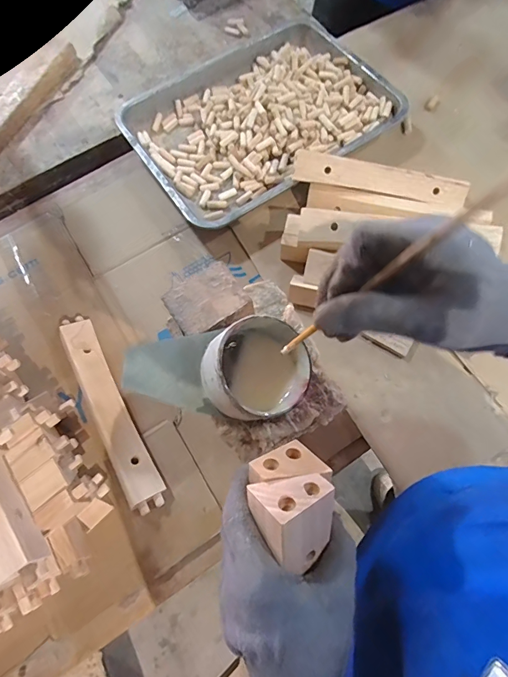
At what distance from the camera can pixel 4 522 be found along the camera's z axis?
0.338 m

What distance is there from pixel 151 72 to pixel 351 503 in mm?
1173

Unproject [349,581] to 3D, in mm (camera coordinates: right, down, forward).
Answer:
(57, 145, 237)

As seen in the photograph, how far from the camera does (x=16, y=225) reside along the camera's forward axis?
617 millimetres

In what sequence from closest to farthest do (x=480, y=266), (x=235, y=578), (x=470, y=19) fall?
(x=480, y=266), (x=235, y=578), (x=470, y=19)

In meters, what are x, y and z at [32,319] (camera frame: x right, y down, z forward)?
(-0.312, -0.026, 0.564)

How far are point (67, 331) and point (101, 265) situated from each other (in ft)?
0.392

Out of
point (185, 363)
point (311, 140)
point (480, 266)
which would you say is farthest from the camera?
point (311, 140)

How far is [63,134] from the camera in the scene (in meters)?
0.675

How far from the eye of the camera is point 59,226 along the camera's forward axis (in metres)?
0.617

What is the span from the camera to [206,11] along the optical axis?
0.768 m

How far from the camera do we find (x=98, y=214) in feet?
2.065

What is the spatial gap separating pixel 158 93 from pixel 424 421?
645 millimetres

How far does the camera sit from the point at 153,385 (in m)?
0.325

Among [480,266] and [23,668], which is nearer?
[480,266]

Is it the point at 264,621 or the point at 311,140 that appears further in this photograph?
the point at 311,140

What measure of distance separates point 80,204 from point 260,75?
383mm

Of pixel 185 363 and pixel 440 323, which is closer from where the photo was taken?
pixel 440 323

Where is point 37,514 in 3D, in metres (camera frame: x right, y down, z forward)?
(-0.206, 0.168, 0.380)

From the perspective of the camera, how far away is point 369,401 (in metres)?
0.499

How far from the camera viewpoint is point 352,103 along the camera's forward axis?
648 millimetres

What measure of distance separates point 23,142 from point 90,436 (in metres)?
0.514

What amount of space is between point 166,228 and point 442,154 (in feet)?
1.494
